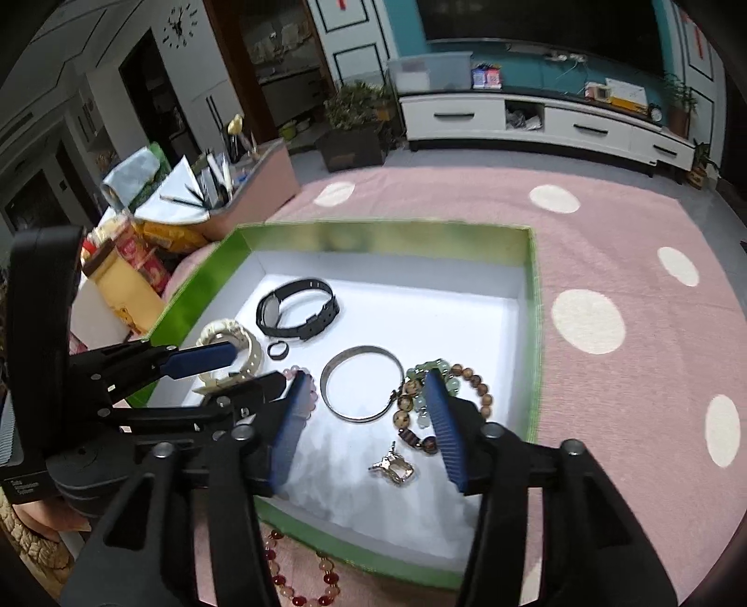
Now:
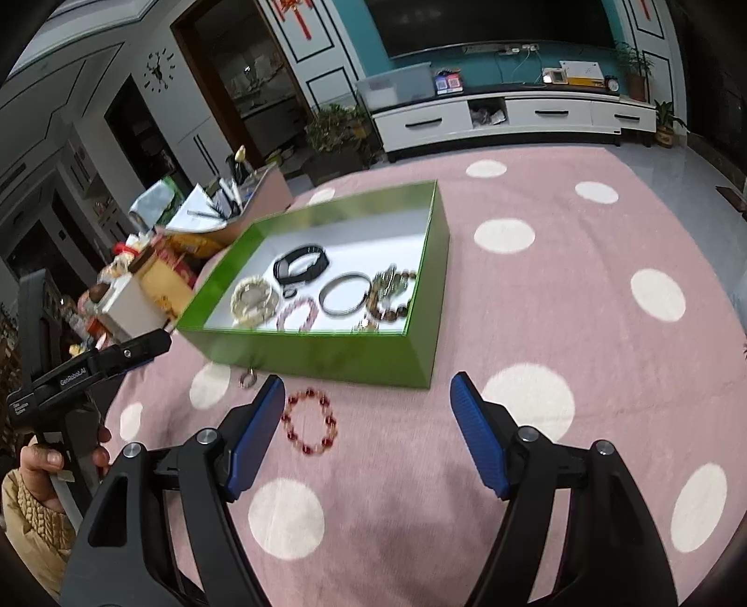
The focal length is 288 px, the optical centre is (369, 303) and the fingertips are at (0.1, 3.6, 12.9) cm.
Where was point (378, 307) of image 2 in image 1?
[414, 427]
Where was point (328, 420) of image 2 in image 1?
[327, 577]
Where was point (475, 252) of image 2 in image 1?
[555, 344]
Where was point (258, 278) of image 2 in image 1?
[234, 324]
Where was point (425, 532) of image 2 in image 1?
out of view
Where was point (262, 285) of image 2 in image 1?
[238, 334]
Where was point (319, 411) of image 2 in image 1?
[315, 562]
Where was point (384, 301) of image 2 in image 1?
[424, 420]
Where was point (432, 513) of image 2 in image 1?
out of view
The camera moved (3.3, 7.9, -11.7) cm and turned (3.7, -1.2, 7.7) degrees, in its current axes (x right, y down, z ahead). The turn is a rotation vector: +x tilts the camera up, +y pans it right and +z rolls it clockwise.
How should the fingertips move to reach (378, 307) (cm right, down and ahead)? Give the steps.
Same point in image 1: (414, 427)
Lens distortion: small
Without the rotation = (414, 427) rotated by (-3.7, 1.2, -7.7) degrees = (440, 442)
Disparity in y = 442 − 307 = 135 px
Pixels from centre = 442 − 303 = 139 px
Depth = (focal length × move down − pixels from centre × move ahead) / disparity = (288 × 7.9 − 139 × (-11.7)) / 135 = (2275.2 − (-1626.3)) / 135 = 3901.5 / 135 = 28.9 cm
Right of the camera = (x − centre x) × depth / focal length = (378 − 369) × 28.9 / 288 = 0.9 cm
Down from the camera = (y − centre y) × depth / focal length = (307 − 303) × 28.9 / 288 = 0.4 cm
From the fingertips = (right, down, depth) − fingertips = (0.9, 0.4, 28.9) − (0.1, 3.6, 12.9) = (0.8, -3.2, 16.0) cm
Between the fingers? no
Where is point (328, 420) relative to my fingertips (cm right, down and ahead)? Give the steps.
Same point in image 1: (327, 577)
Lens distortion: too large to triangulate
Depth by eye ≈ 21.7 cm
Right of the camera ≈ -3.3 cm
Down from the camera ≈ 9.4 cm
From the fingertips = (right, down, depth) − fingertips = (-3.3, 9.4, 21.7) − (0.1, 3.6, 12.9) = (-3.4, 5.8, 8.8) cm
Between the fingers? no
